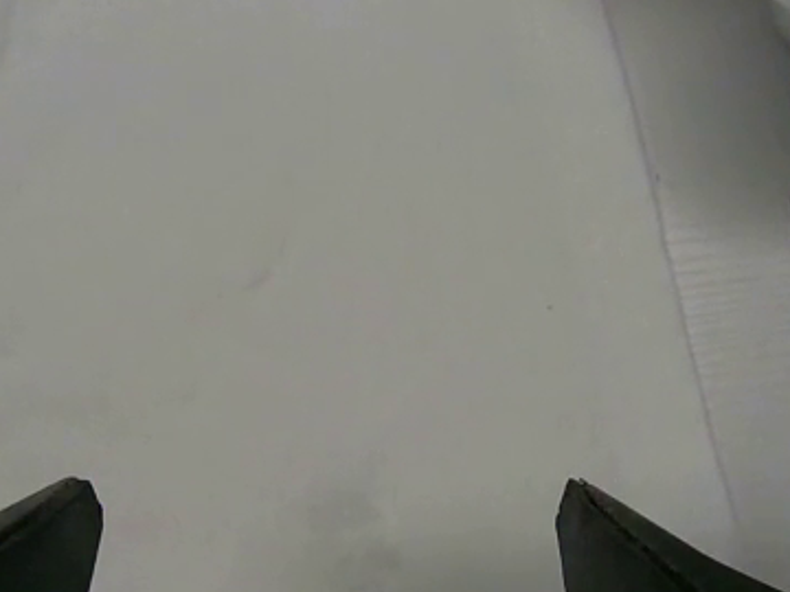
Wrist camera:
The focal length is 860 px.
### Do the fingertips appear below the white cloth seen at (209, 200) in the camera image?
Yes.

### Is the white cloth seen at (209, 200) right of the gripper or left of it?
Looks like left.

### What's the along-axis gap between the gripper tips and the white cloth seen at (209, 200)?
The white cloth seen at (209, 200): 15.7 centimeters.

